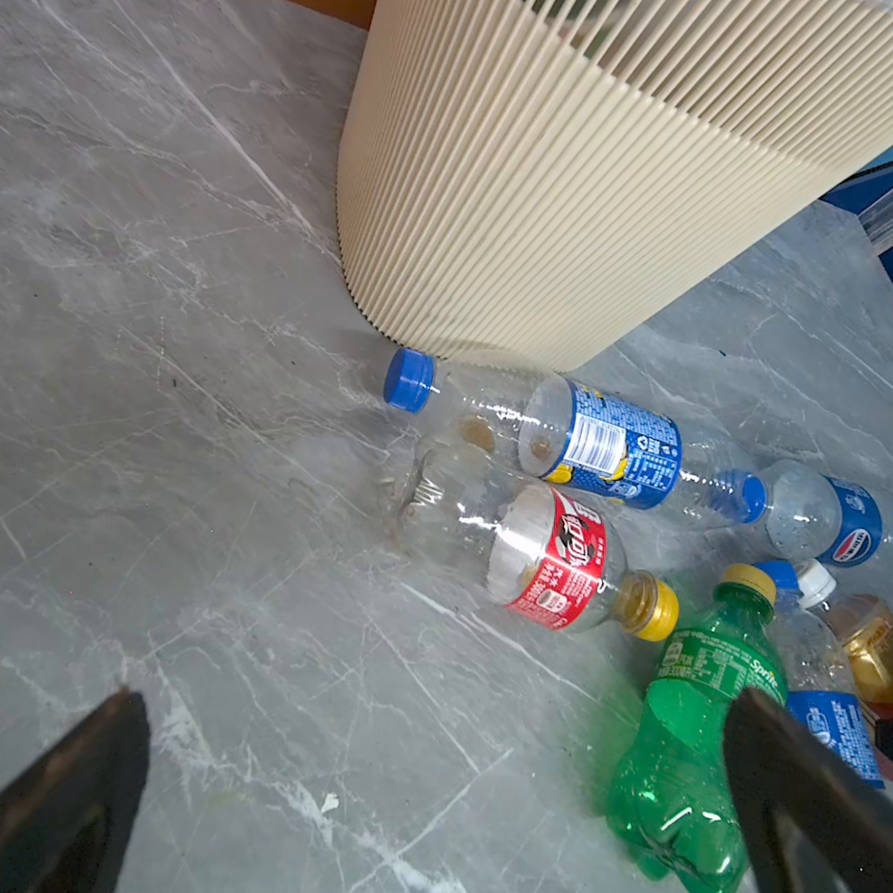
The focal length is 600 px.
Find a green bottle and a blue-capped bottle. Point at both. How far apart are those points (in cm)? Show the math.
Green bottle: pixel (671, 804), depth ≈ 26.8 cm
Blue-capped bottle: pixel (552, 428), depth ≈ 32.4 cm
Difference across the image ≈ 15.9 cm
Depth difference = 32.4 − 26.8 = 5.6 cm
Total distance = √(difference across the image² + depth difference²) = √(15.9² + 5.6²) = 16.9 cm
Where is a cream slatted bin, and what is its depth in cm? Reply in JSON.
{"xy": [630, 75], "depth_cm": 20.8}
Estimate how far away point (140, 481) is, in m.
0.275
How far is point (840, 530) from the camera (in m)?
0.389
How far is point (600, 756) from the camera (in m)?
0.310
